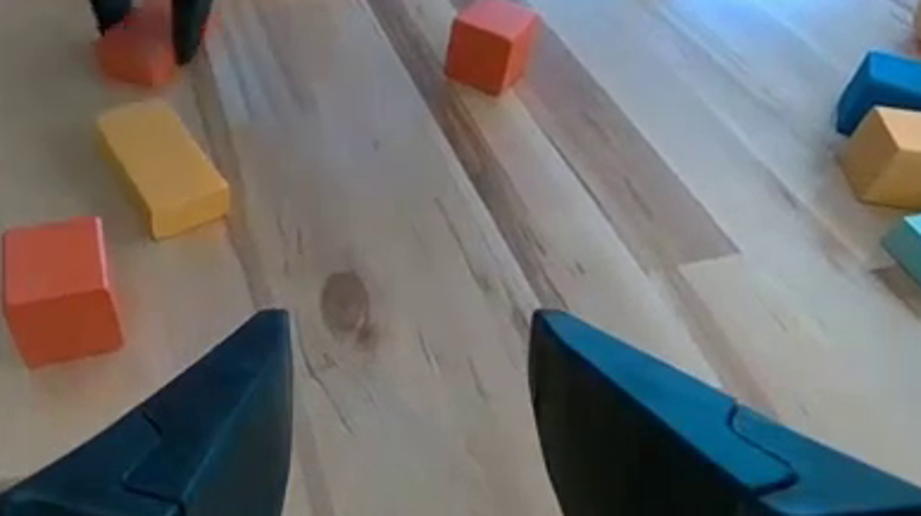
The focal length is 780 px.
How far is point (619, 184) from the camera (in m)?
0.314
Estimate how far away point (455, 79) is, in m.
0.358
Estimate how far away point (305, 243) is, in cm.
27.8
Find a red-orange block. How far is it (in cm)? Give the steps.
Position in the image: (55, 277)
Opposite edges: (44, 225), (70, 360)
Apparent span = sqrt((70 - 44)**2 + (360 - 225)**2) = 137 px
True span ~ 4.1 cm
Distance = focal length * true span / apparent span = 780 * 4.1 / 137 = 23.3 cm
